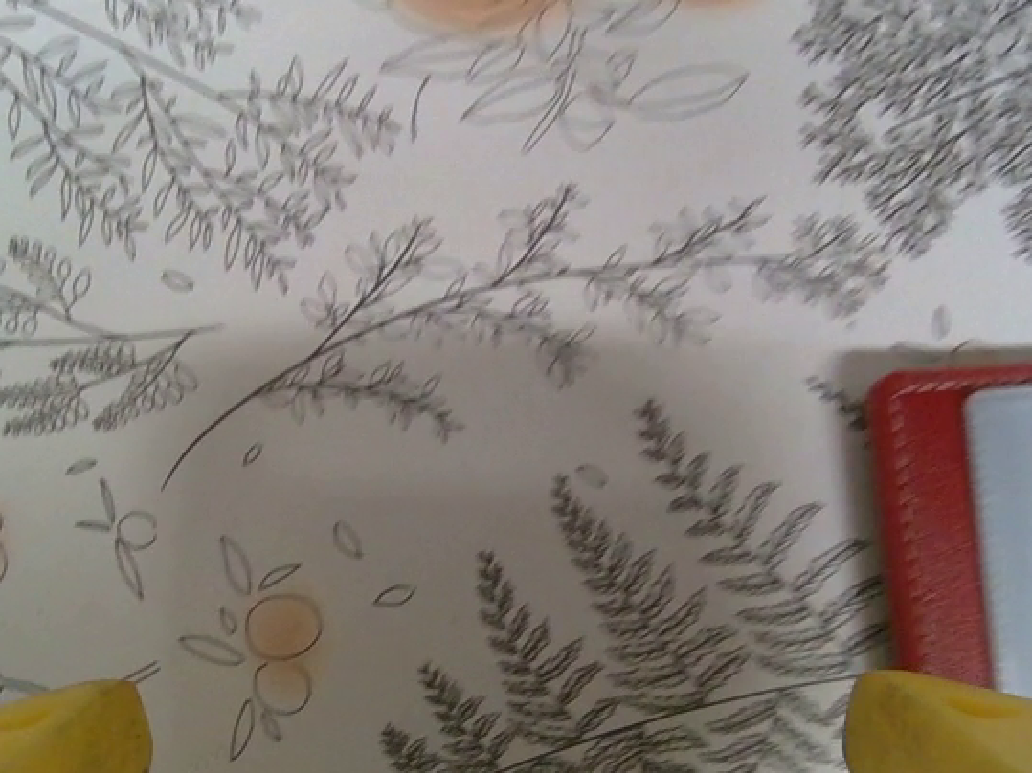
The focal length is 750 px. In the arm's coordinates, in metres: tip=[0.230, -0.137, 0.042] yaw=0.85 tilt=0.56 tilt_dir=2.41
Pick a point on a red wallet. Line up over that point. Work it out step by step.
Red wallet: at (914, 408)
Spot straight below the gripper: (497, 663)
Offset right in the picture ≈ 0.068 m
Offset up in the picture ≈ 0.041 m
Picture right, in the arm's axes = (cos(yaw), sin(yaw)) = (cos(0.85), sin(0.85)) = (0.660, 0.751)
Picture up, in the arm's axes = (-sin(yaw), cos(yaw)) = (-0.751, 0.660)
Move = offset right · picture right + offset up · picture up = 0.068 · (0.660, 0.751) + 0.041 · (-0.751, 0.660) = (0.014, 0.078) m
Target = tip + move = (0.230, -0.137) + (0.014, 0.078) = (0.244, -0.059) m
Distance to move = √(0.014² + 0.078²) = 0.079 m
Lined up before the move (within 0.02 m)? 0.079 ≥ 0.02, so no
